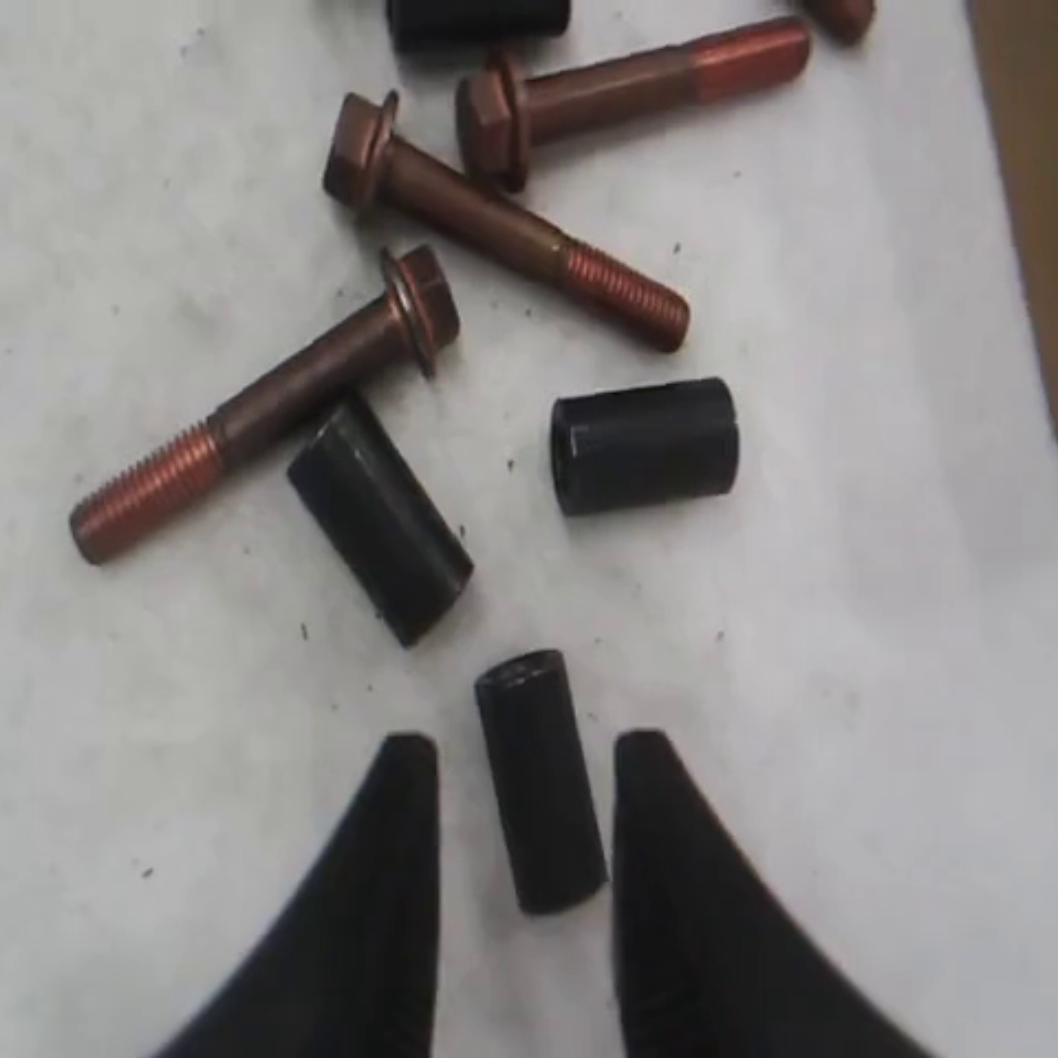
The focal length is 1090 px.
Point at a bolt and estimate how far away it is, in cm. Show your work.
Position in the image: (408, 320)
Opposite edges: (105, 561), (446, 281)
Size in pixels = √((446 − 105)² + (561 − 281)²) = 441 px
Real size ≈ 6.7 cm
Distance = focal length × real size ÷ size in pixels = 1090 × 6.7 ÷ 441 = 16.6 cm
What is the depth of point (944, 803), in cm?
19.8
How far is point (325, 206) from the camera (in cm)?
17.4
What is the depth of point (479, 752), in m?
0.180
